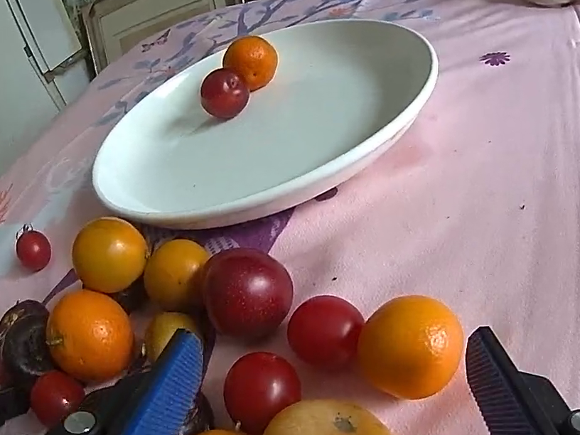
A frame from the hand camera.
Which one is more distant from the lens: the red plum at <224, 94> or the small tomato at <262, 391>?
The red plum.
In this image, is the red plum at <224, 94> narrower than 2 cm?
No.
